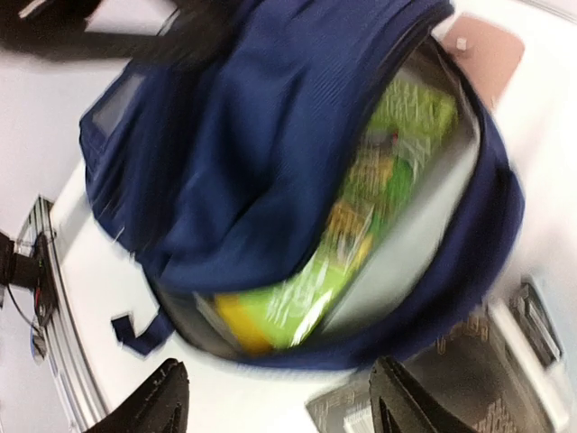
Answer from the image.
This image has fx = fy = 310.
Query: Along the viewing direction, how far away is the point at (144, 115)? Answer in inches. Tell me briefly.
Result: About 3.7 inches from the camera.
Query: What's the 3D distance the point at (144, 115) to the point at (499, 298)? Answer in inches. Answer in a sentence.
Result: The distance is about 9.1 inches.
Query: How distant is the point at (315, 56) from the point at (292, 41)? Answer in inches. Tell me briefly.
Result: Close to 0.4 inches.
Query: Verify: the point at (507, 108) has smaller depth from the camera than the point at (292, 41). Return a boolean.
Result: False
Query: The point at (162, 134) and the point at (408, 402): which of them is farther from the lens? Tell me briefly.
Result: The point at (162, 134).
Query: How far apart are the point at (162, 134) and the point at (408, 402) in real space, point to point? Answer in inches. Tell me briefly.
Result: Around 4.2 inches.
Query: Does the point at (315, 56) sit beyond the 1 inch mark from the camera? Return a boolean.
Result: True
Query: What's the camera depth reading for the point at (499, 298)? Answer in inches. Tell me briefly.
Result: Roughly 6.8 inches from the viewpoint.
